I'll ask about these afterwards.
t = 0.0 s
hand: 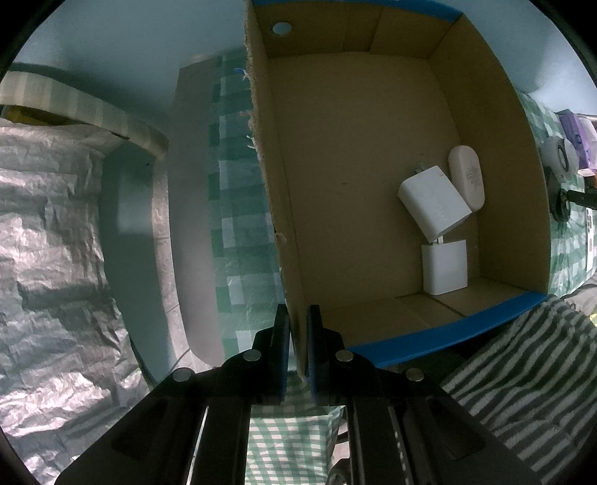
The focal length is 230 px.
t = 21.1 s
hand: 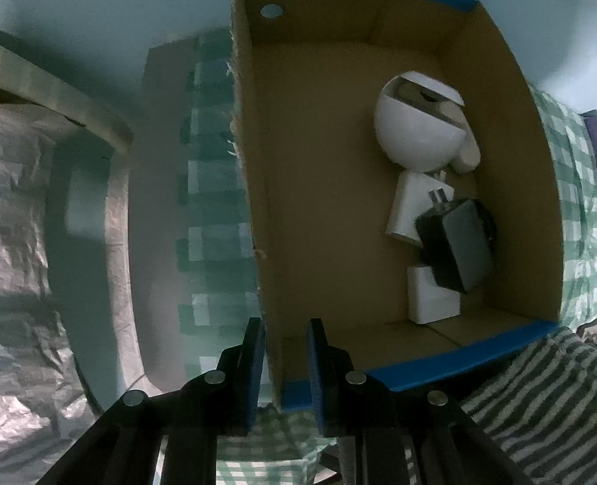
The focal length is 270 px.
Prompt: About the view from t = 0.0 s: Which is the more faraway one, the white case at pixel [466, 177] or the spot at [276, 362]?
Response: white case at pixel [466, 177]

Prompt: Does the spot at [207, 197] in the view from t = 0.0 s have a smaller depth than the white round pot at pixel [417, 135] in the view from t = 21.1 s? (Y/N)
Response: N

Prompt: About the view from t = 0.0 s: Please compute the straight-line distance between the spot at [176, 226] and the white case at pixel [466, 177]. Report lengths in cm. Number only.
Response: 30.8

